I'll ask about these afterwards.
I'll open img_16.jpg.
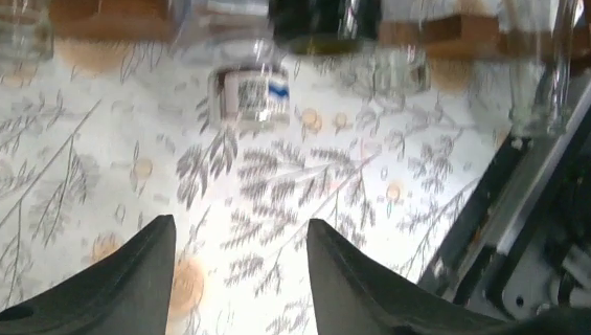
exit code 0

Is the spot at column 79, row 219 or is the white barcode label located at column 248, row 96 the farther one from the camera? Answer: the spot at column 79, row 219
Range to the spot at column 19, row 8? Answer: 18.2 cm
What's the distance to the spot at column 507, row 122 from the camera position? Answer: 32.0 cm
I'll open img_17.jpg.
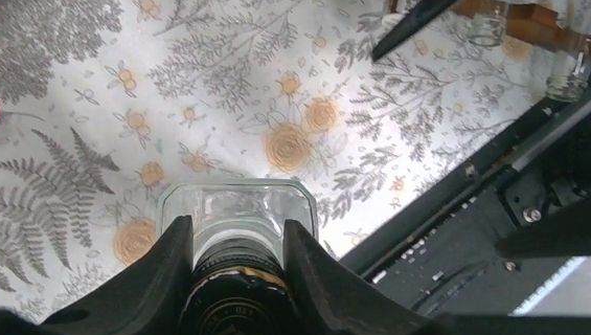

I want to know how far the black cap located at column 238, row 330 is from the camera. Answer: 9.9 cm
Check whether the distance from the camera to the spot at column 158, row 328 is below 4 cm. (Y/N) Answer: N
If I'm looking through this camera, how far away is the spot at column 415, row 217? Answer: 43.2 cm
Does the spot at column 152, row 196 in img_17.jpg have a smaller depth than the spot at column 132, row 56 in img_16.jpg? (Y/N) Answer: N
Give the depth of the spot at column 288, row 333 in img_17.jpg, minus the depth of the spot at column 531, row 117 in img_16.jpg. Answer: -18.4 cm
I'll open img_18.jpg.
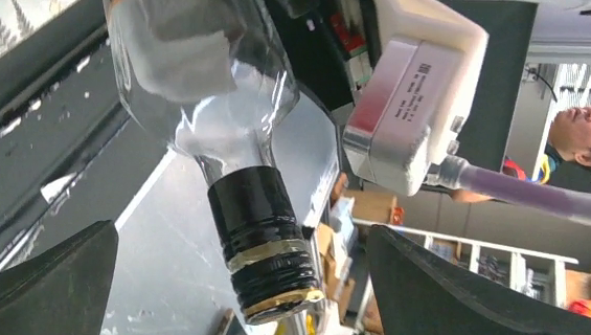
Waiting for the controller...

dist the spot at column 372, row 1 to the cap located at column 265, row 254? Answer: 9.4 cm
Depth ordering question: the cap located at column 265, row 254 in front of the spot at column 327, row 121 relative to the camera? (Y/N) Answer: Y
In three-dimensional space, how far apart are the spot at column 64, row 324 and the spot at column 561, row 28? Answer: 81.4 cm
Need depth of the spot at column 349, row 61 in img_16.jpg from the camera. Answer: 28.0 cm
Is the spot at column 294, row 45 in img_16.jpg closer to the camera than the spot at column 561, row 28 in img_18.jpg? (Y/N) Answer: Y
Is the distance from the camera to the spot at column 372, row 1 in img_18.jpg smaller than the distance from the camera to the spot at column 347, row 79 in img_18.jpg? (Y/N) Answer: Y
